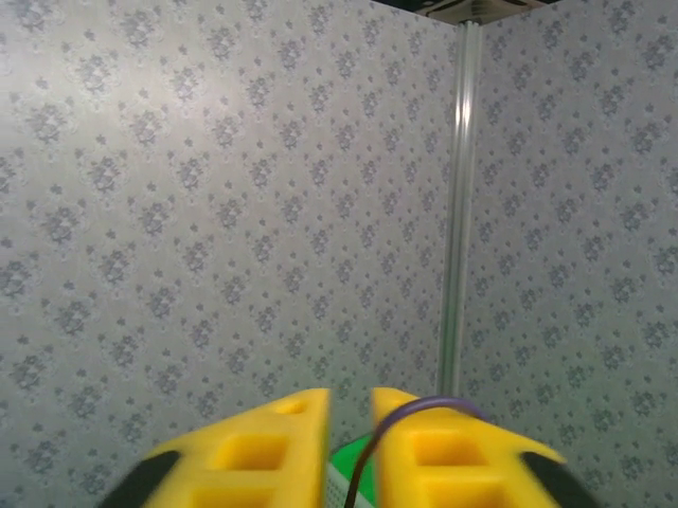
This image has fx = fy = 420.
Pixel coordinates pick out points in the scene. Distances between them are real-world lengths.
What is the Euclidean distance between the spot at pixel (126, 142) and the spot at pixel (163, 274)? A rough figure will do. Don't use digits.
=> eight inches
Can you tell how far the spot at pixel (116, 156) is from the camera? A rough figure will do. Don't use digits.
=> twenty-two inches
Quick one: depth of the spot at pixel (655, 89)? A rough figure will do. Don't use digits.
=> twenty-six inches
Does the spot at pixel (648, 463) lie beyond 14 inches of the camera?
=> yes
